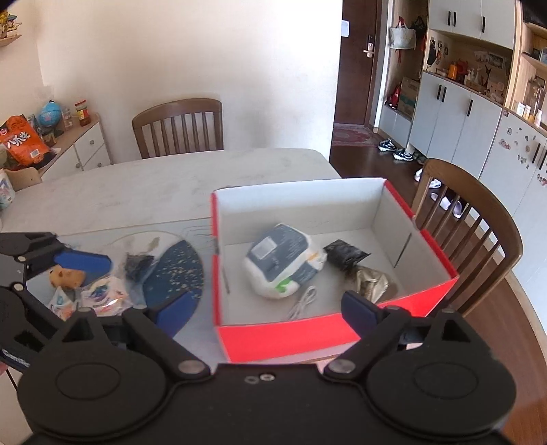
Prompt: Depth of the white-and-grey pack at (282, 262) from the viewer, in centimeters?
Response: It's about 35.3 centimeters away.

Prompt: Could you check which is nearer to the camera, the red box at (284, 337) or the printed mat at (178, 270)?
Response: It looks like the red box is nearer.

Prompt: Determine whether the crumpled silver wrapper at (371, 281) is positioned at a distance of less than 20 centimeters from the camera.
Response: No

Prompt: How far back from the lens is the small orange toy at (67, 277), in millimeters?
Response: About 319 millimeters.

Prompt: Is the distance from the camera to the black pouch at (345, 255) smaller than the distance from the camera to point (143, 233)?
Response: Yes

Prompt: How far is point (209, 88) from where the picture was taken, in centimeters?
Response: It's 110.1 centimeters away.

